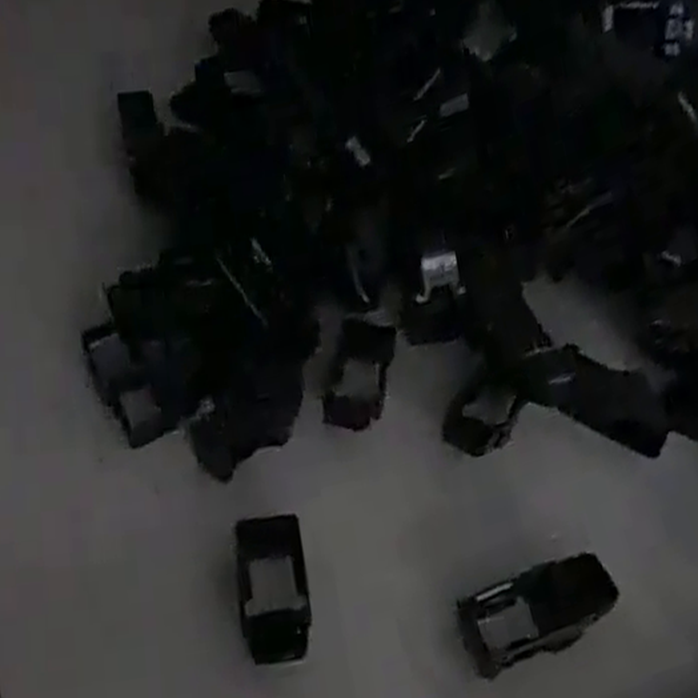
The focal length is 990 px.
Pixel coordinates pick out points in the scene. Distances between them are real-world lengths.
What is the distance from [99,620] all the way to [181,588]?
29 mm

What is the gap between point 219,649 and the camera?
1.097 ft

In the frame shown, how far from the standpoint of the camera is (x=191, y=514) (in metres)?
0.358

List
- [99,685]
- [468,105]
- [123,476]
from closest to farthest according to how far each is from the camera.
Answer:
1. [99,685]
2. [123,476]
3. [468,105]

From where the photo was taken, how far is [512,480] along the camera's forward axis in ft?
1.198

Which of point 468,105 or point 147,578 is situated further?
point 468,105

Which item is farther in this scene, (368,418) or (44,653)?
(368,418)

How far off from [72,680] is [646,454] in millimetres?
216

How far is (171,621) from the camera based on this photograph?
1.114 ft

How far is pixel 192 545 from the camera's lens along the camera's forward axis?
35.1cm

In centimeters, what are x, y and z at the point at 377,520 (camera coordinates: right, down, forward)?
(1.0, 6.0, 35.5)

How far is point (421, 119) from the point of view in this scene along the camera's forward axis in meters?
0.412

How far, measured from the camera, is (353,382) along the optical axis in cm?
38.8

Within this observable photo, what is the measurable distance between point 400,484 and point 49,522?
127 mm

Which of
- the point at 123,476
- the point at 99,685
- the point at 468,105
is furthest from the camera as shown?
the point at 468,105

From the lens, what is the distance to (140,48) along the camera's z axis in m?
0.607

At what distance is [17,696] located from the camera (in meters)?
0.330

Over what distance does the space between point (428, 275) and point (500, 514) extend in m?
0.094

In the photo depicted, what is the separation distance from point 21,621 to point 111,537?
0.039 metres

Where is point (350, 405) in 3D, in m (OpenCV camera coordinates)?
(0.001, 0.022, 0.384)

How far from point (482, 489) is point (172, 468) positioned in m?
0.113

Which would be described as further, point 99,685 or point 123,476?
point 123,476

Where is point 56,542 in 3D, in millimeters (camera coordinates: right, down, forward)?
(-104, 68, 356)
